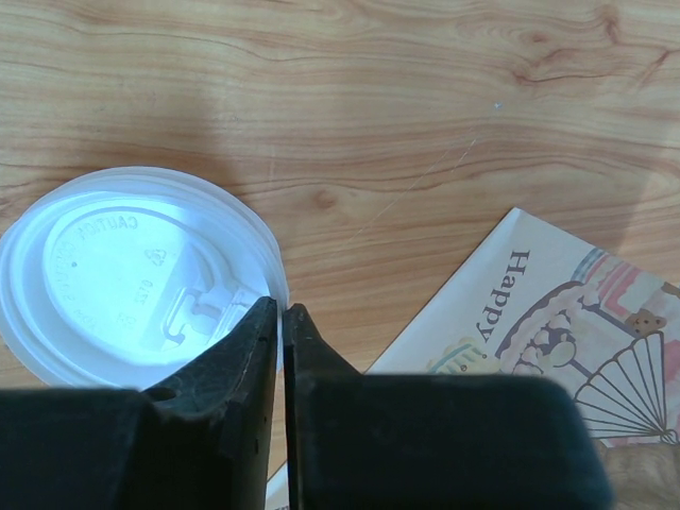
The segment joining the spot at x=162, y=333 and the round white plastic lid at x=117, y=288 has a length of 2.4 cm.
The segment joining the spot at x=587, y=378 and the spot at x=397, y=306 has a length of 8.4 cm.
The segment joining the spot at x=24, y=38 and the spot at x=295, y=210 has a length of 10.3 cm.
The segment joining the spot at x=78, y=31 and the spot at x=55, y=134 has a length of 3.1 cm.
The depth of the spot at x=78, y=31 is 12.4 cm.
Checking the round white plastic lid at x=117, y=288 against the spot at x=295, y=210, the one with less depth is the round white plastic lid at x=117, y=288.
